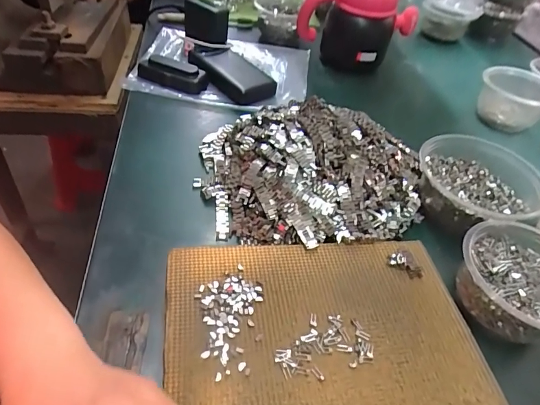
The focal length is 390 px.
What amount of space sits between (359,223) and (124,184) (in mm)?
263

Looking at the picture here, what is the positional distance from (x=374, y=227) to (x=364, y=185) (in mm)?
46

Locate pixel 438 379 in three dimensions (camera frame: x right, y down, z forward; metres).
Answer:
(0.135, 0.143, 0.325)

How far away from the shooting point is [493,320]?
0.348 m

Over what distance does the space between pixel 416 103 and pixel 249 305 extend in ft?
1.996

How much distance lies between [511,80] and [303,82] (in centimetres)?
31.0

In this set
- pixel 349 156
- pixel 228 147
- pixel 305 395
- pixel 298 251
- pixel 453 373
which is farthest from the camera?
pixel 228 147

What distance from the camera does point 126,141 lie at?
49.8 cm

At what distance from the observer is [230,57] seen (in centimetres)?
60.7

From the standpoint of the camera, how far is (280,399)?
0.963 ft

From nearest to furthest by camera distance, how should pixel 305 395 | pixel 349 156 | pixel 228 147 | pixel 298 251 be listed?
pixel 305 395
pixel 298 251
pixel 349 156
pixel 228 147

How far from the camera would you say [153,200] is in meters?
0.437

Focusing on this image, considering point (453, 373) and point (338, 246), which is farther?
point (338, 246)

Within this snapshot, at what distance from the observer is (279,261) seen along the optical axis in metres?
0.383

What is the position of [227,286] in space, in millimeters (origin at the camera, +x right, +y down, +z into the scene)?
(-38, 75, 350)

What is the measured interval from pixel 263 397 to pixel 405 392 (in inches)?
4.41

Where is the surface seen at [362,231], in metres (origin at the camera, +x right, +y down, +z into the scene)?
(0.095, 0.030, 0.412)

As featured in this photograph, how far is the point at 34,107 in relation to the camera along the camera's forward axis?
0.543 metres

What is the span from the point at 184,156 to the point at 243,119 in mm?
92

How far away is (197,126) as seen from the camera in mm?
543

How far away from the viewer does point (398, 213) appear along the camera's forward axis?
0.442m

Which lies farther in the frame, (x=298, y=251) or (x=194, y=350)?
(x=298, y=251)

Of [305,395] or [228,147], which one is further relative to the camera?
[228,147]
